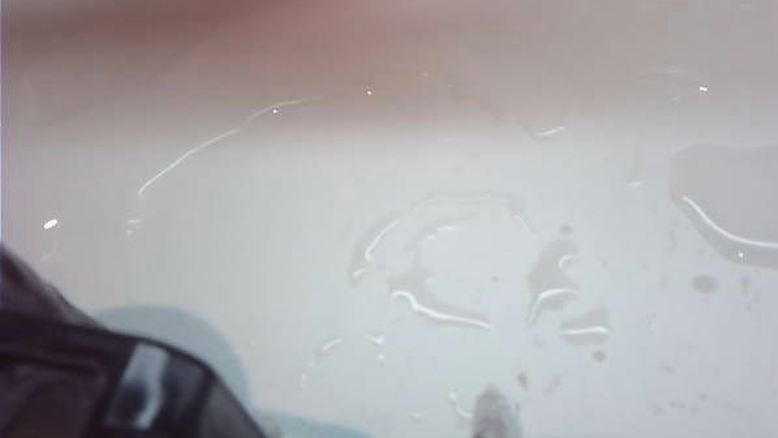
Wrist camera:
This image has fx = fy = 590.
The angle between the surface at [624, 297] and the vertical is 90°.
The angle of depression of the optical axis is 51°.
